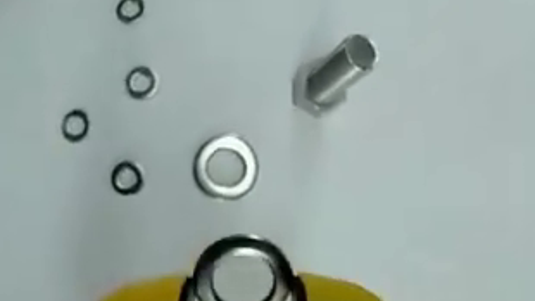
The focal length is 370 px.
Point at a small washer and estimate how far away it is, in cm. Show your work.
Location: (235, 144)
Opposite edges: (197, 182), (254, 154)
Apparent size = √((254 − 197)² + (182 − 154)²) = 64 px
True size ≈ 3.5 cm
Distance from the camera = focal length × true size ÷ apparent size = 370 × 3.5 ÷ 64 = 20.2 cm
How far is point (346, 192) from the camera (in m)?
0.205
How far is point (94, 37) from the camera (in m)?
0.211
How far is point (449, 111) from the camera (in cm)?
22.0
